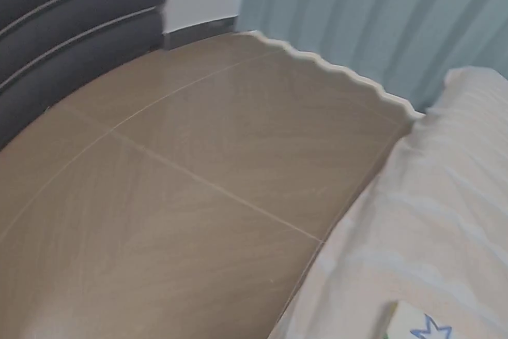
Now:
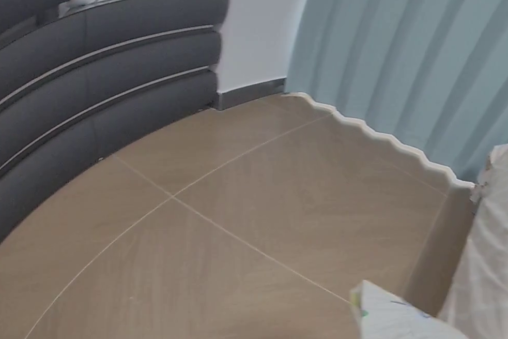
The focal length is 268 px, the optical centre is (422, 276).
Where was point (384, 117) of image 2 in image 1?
[338, 50]
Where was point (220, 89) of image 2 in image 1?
[167, 29]
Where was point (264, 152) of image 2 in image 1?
[206, 84]
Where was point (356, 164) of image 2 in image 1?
[303, 93]
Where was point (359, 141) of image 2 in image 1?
[313, 73]
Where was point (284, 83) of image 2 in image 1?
[235, 21]
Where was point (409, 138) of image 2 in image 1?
[365, 70]
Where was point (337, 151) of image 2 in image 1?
[285, 81]
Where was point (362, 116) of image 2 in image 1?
[316, 50]
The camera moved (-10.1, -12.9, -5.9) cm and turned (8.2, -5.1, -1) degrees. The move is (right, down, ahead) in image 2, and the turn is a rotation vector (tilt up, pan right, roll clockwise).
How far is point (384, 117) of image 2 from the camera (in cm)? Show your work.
Same point in image 1: (338, 50)
Lens distortion: too large to triangulate
Estimated depth ≈ 135.3 cm
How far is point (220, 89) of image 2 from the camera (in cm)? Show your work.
Same point in image 1: (167, 29)
Lens distortion: too large to triangulate
Estimated depth ≈ 91.6 cm
